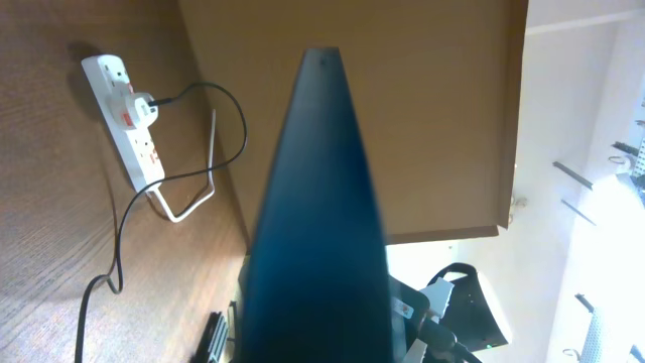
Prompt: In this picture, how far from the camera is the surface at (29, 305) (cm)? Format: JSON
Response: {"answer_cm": 32.8}

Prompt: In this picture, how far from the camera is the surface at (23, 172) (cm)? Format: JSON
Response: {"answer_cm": 33.9}

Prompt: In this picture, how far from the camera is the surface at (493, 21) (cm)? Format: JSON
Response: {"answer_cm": 75.4}

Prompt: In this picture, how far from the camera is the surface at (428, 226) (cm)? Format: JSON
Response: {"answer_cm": 99.5}

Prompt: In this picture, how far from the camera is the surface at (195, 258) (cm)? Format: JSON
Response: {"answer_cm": 68.1}

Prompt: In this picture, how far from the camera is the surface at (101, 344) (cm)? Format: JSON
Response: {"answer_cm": 40.7}

